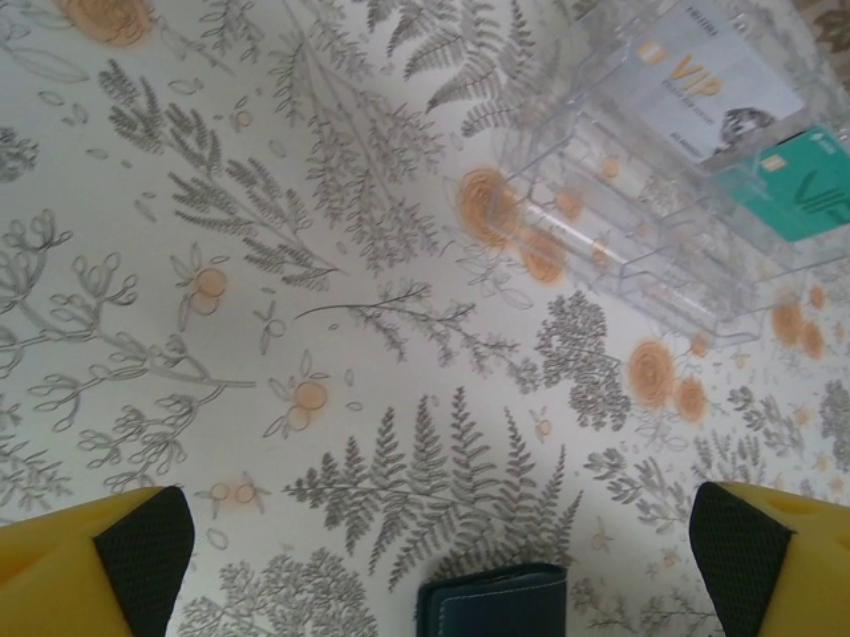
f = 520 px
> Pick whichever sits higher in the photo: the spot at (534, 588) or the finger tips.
The finger tips.
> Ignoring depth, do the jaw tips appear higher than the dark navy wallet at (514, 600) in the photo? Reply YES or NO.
YES.
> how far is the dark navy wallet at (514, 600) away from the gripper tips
16.2 cm.
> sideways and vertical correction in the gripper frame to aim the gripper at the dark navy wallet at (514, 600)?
3.5 cm to the right, 13.7 cm down.
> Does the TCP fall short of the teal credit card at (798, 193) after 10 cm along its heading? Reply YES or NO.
YES.
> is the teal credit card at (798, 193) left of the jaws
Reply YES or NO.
NO.
